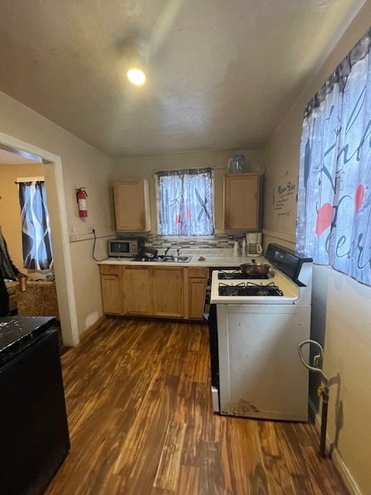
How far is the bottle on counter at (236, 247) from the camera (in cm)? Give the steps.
Edges: (236, 240), (236, 256)
Real span ~ 22.5 cm
Apparent span = 256 - 240 = 16 px
Focal length ~ 210 px
Depth = focal length * real span / apparent span = 210 * 22.5 / 16 = 295.3 cm
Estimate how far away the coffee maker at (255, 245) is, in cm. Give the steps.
Edges: (254, 232), (254, 256)
Real span ~ 33.3 cm
Apparent span = 256 - 232 = 24 px
Depth = focal length * real span / apparent span = 210 * 33.3 / 24 = 291.4 cm
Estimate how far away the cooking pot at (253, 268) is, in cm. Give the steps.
Edges: (240, 268), (269, 270)
Real span ~ 26.9 cm
Apparent span = sqrt((269 - 240)**2 + (270 - 268)**2) = 29 px
Depth = focal length * real span / apparent span = 210 * 26.9 / 29 = 194.8 cm
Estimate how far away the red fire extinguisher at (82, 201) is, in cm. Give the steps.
Edges: (80, 187), (84, 218)
Real span ~ 37.3 cm
Apparent span = sqrt((84 - 80)**2 + (218 - 187)**2) = 31 px
Depth = focal length * real span / apparent span = 210 * 37.3 / 31 = 252.7 cm
